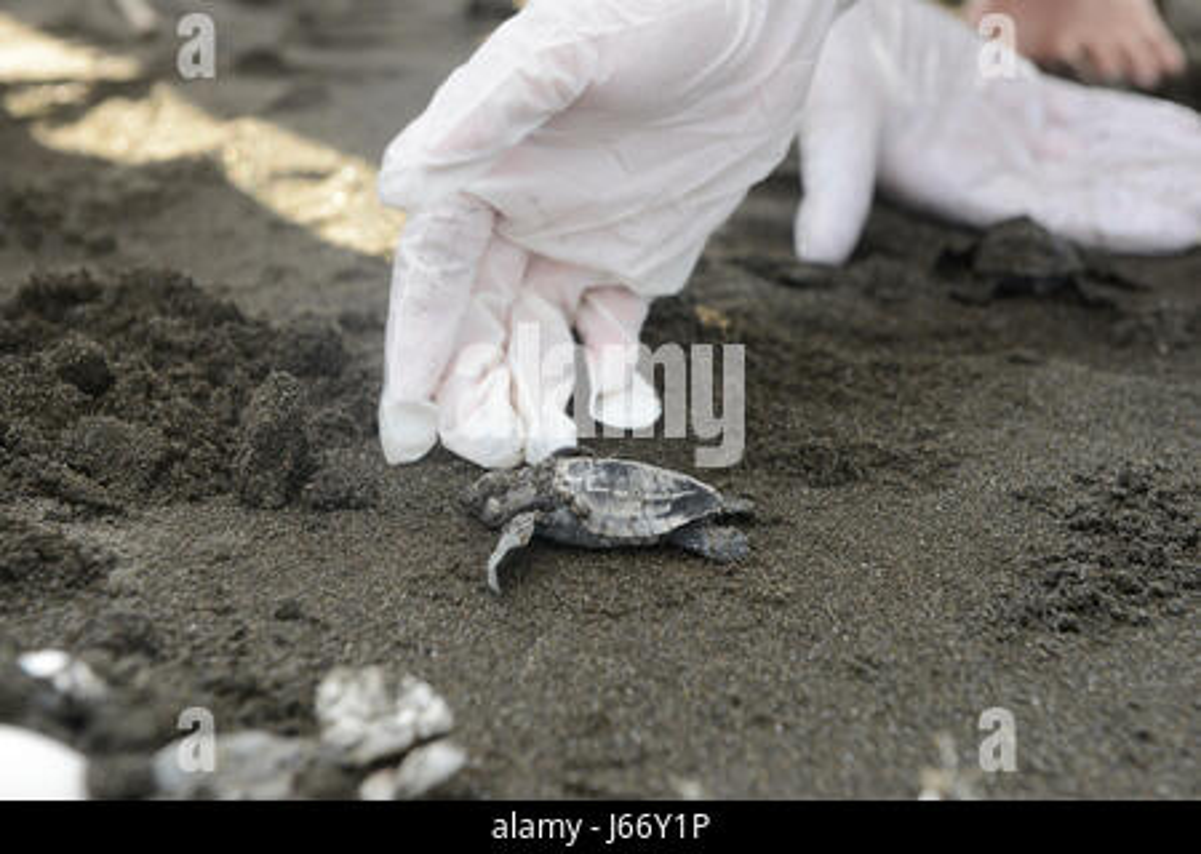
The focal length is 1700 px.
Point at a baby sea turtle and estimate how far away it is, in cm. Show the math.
Pixel: (604, 508)
Edges: (465, 500), (748, 513)
Span in pixels = sqrt((748 - 465)^2 + (513 - 500)^2) = 283 px
Actual span: about 6.8 cm
Distance = focal length * actual span / span in pixels = 1700 * 6.8 / 283 = 40.8 cm
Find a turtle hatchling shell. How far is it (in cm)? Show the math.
Pixel: (631, 497)
Edges: (556, 487), (719, 511)
Span in pixels = sqrt((719 - 556)^2 + (511 - 487)^2) = 165 px
Actual span: about 4.0 cm
Distance = focal length * actual span / span in pixels = 1700 * 4.0 / 165 = 41.2 cm
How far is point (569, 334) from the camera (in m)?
0.47
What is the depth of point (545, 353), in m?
0.47
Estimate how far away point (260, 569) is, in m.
0.40
